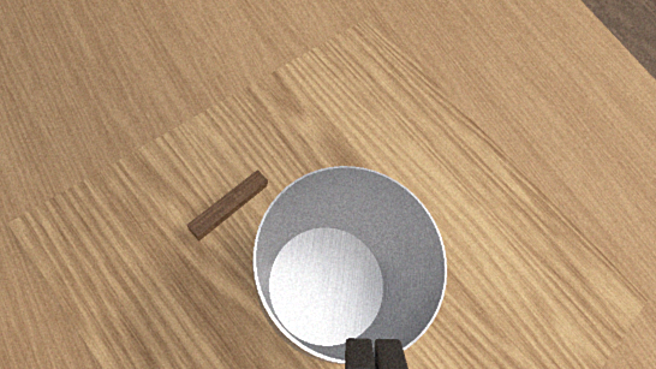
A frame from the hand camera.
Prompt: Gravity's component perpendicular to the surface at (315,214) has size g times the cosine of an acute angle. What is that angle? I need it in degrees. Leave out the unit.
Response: 75

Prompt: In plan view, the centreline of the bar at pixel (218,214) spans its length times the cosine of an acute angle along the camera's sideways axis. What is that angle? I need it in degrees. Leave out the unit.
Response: 45

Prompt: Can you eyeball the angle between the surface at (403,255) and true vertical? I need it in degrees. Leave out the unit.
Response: 10

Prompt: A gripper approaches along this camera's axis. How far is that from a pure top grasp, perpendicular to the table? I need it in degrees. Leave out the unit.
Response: 24

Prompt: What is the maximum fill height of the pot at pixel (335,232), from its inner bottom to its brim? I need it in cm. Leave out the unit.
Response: 9.0

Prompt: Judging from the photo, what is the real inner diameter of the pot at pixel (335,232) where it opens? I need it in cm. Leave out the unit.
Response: 11.5

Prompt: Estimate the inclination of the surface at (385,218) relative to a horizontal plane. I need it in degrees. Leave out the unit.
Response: 82

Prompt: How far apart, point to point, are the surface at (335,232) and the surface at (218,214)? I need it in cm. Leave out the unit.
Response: 9.4

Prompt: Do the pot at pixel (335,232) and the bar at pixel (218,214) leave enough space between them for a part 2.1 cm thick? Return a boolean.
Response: True

